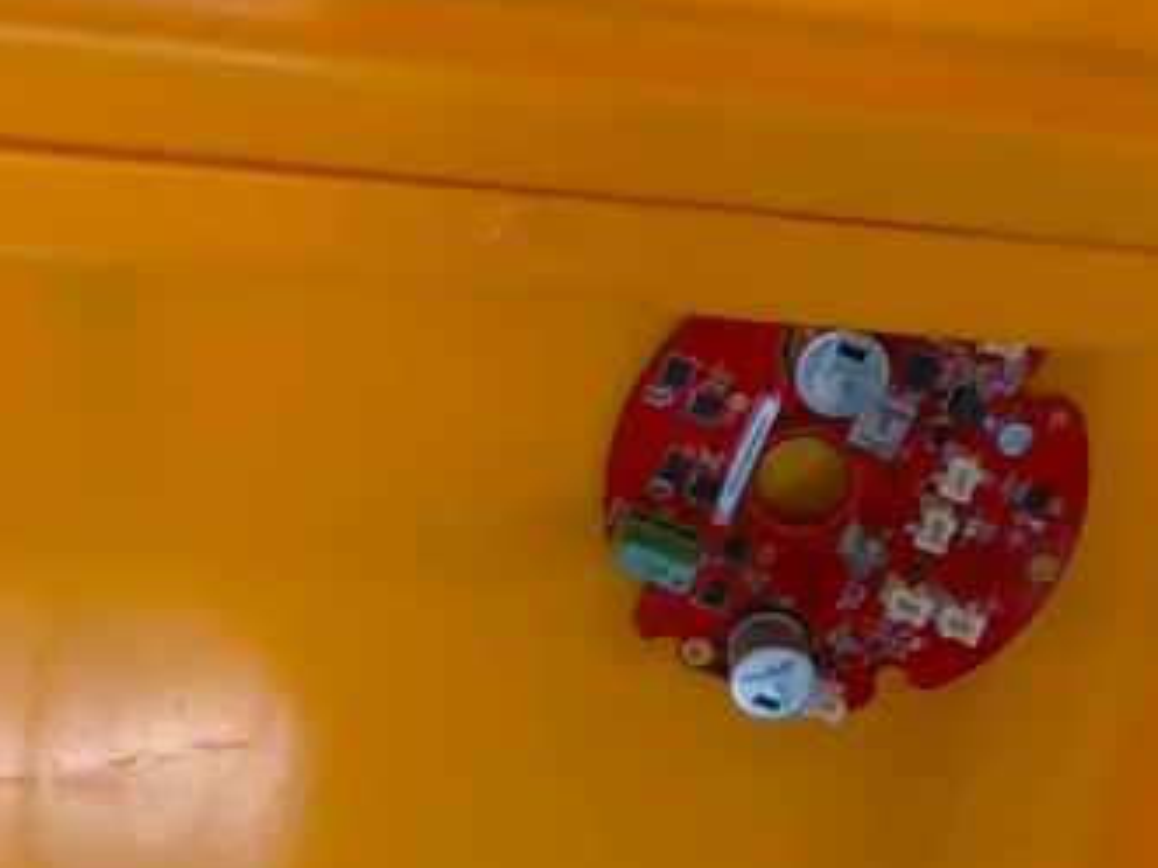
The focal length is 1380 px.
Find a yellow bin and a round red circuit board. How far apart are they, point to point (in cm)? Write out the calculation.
Yellow bin: pixel (194, 145), depth: about 18.1 cm
Round red circuit board: pixel (949, 509), depth: about 26.2 cm
Gap in the image plane: about 13.8 cm
Depth gap = 26.2 - 18.1 = 8.1 cm
Straight-line distance = sqrt(gap in the image plane^2 + depth gap^2) = sqrt(13.8^2 + 8.1^2) = 16.0 cm
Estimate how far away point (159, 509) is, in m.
0.271
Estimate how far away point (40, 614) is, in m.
0.279
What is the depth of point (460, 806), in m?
0.300
